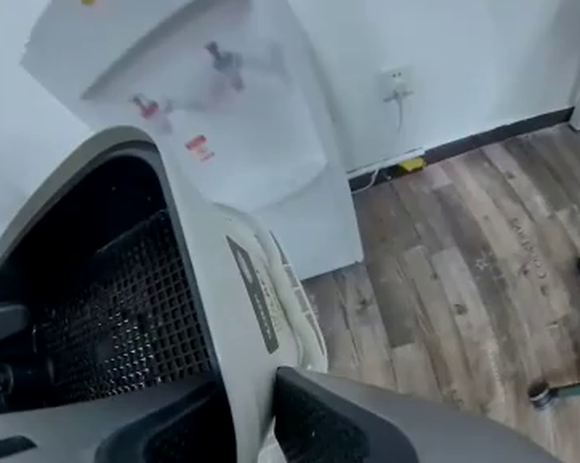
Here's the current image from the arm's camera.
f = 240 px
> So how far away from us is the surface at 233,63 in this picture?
About 257 millimetres.
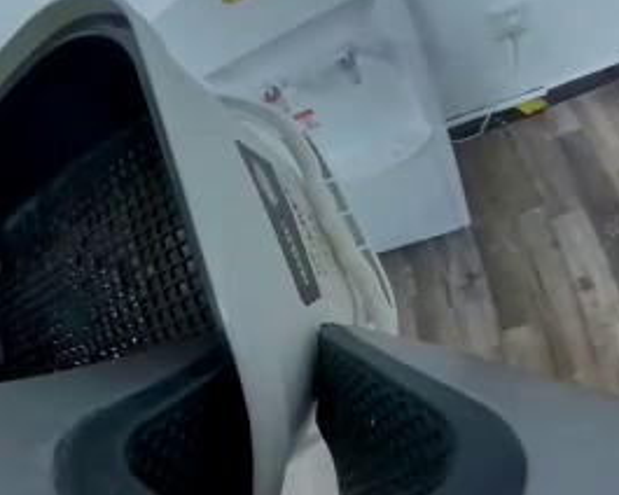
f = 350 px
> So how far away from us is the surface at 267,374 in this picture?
About 89 millimetres.
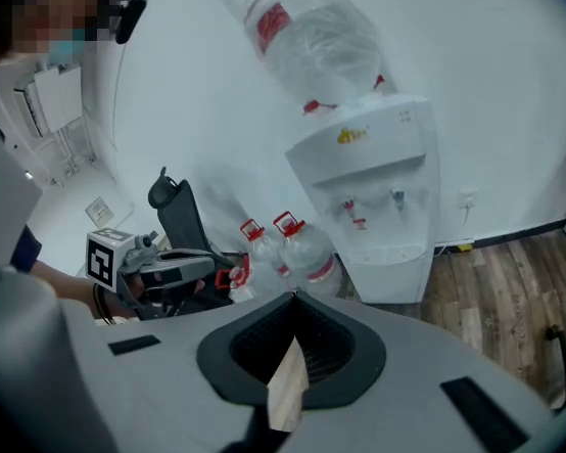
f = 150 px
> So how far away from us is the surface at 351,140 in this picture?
About 233 millimetres.
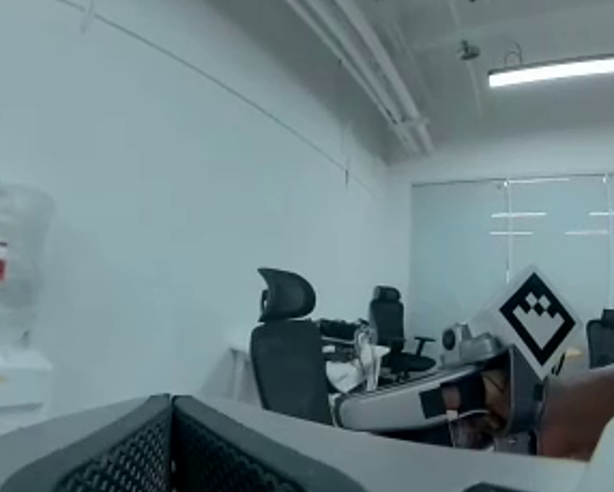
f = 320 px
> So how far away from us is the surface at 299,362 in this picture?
About 1047 millimetres.
